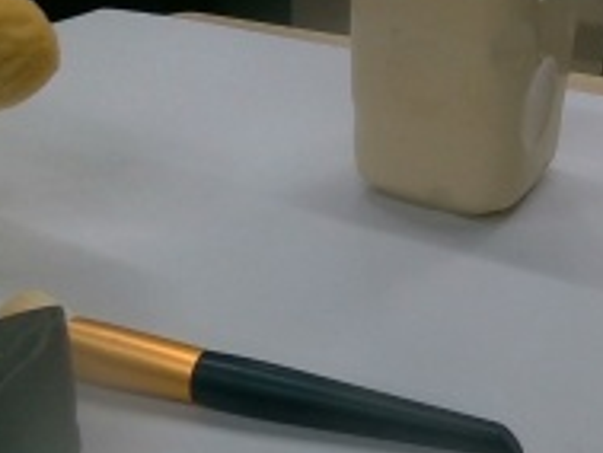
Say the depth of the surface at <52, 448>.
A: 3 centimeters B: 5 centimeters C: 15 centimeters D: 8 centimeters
D: 8 centimeters
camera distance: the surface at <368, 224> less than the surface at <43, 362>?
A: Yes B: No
B: No
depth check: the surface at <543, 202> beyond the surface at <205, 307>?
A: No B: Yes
B: Yes
